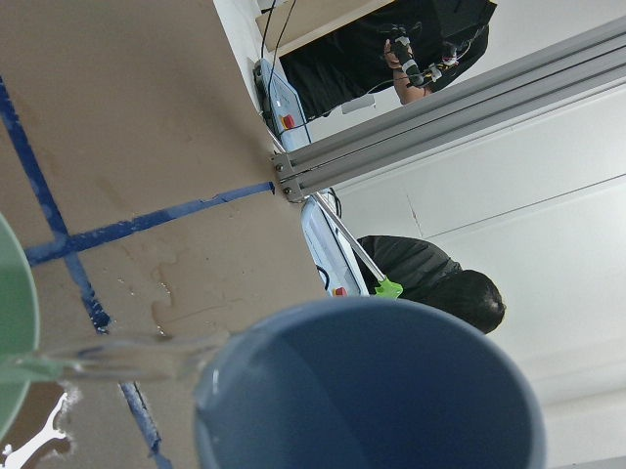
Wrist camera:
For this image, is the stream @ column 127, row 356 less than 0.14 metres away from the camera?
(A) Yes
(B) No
(B)
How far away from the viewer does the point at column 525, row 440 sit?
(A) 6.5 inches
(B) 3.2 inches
(A)
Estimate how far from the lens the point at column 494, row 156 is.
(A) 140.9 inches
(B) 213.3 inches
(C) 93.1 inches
(C)
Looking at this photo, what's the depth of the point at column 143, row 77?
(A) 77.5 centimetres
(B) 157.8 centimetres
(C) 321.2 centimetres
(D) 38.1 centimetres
(D)
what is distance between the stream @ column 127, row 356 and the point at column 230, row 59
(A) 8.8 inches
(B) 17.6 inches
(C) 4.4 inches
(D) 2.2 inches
(B)
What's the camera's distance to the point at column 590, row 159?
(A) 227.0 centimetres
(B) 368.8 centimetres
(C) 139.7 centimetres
(A)
